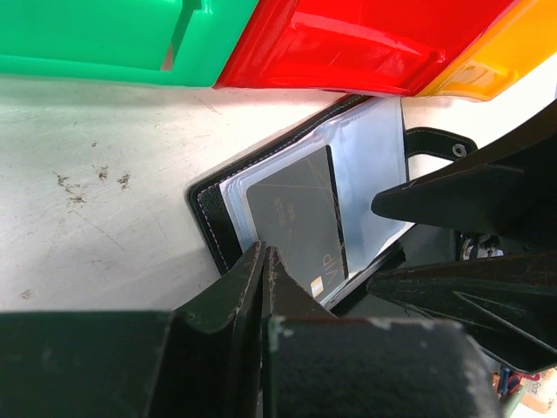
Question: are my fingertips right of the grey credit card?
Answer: no

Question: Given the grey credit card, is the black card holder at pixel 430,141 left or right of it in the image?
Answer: right

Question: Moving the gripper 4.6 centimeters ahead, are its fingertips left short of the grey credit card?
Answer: no

